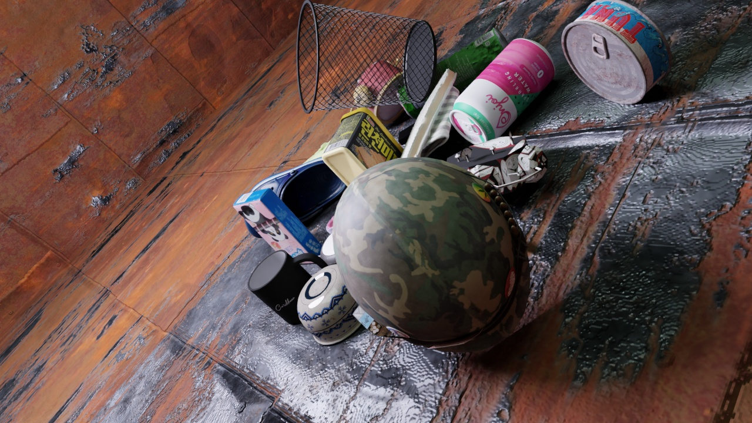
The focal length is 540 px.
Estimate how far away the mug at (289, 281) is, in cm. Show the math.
Edges: (317, 255), (286, 322)
Actual size across the view ≈ 11.2 cm
Size in the image = √((317 - 286)² + (322 - 255)²) = 74 px
Depth = focal length · actual size / size in the image = 540 · 11.2 / 74 = 81.7 cm
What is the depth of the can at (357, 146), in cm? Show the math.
Edges: (331, 170), (384, 125)
Actual size across the view ≈ 12.1 cm
Size in the image = √((384 - 331)² + (170 - 125)²) = 70 px
Depth = focal length · actual size / size in the image = 540 · 12.1 / 70 = 93.3 cm
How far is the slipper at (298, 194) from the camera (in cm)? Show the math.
Edges: (251, 190), (345, 186)
Actual size across the view ≈ 18.5 cm
Size in the image = √((345 - 251)² + (190 - 186)²) = 94 px
Depth = focal length · actual size / size in the image = 540 · 18.5 / 94 = 106.3 cm
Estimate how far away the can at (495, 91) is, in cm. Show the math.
Edges: (545, 48), (461, 135)
Actual size across the view ≈ 18.8 cm
Size in the image = √((545 - 461)² + (135 - 48)²) = 121 px
Depth = focal length · actual size / size in the image = 540 · 18.8 / 121 = 83.9 cm
